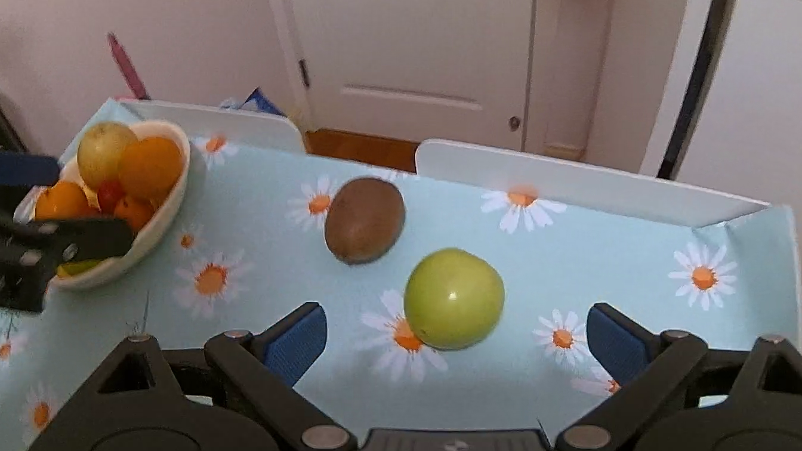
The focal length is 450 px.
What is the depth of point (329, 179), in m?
0.352
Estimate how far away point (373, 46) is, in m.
1.285
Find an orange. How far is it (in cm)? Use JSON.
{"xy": [151, 163], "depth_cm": 28.4}
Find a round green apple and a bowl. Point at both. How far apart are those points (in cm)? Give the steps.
Round green apple: at (453, 292), depth ≈ 23.0 cm
Bowl: at (108, 270), depth ≈ 25.8 cm
Offset across the image ≈ 25.9 cm
Depth offset = 25.8 - 23.0 = 2.8 cm
Distance = √(offset across the image² + depth offset²) = √(25.9² + 2.8²) = 26.1 cm
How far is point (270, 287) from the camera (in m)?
0.287
